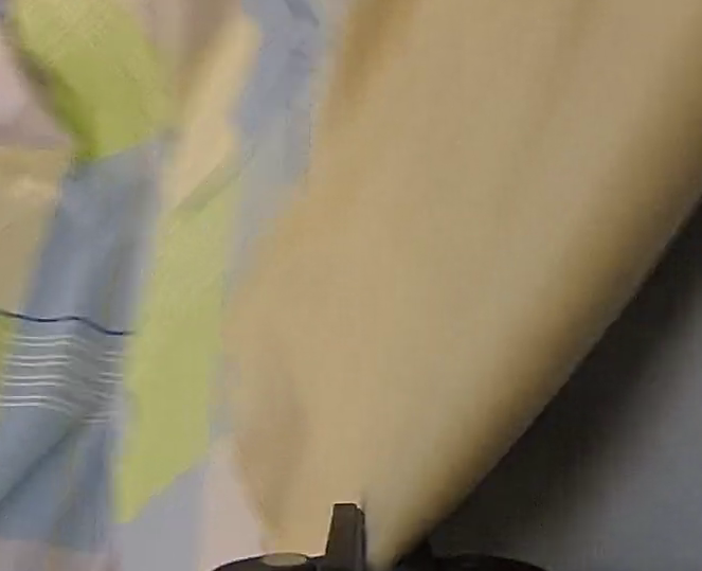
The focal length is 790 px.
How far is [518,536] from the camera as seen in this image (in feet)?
0.439

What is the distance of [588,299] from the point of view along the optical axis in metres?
0.110

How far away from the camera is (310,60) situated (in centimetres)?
33.1

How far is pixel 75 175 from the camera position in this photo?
0.594m

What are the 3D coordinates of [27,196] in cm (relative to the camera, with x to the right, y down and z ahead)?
(-24.6, -7.0, 56.4)

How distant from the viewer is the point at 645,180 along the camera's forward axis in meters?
0.110

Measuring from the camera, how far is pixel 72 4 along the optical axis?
1.809 feet

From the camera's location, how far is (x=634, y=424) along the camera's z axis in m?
0.120

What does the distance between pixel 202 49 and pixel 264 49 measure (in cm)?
13.5

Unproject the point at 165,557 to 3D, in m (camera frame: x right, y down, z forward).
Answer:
(-0.084, 0.121, 0.334)

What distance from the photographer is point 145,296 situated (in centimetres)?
50.8

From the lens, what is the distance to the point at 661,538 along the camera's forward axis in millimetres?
108

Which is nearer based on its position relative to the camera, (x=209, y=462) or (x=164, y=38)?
(x=209, y=462)

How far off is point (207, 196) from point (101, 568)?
8.69 inches

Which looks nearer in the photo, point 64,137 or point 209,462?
point 209,462

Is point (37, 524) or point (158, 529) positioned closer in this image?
point (158, 529)

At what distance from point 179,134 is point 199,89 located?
0.131 feet

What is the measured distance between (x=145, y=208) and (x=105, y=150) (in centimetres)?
7.3

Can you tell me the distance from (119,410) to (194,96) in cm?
22.0

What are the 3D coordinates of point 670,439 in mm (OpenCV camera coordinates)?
(49, 23, 112)

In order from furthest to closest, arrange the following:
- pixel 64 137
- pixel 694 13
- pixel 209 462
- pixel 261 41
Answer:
pixel 64 137 > pixel 261 41 > pixel 209 462 > pixel 694 13

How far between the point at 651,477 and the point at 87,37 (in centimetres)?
56.1

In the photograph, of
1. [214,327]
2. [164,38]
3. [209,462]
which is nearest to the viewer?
[209,462]
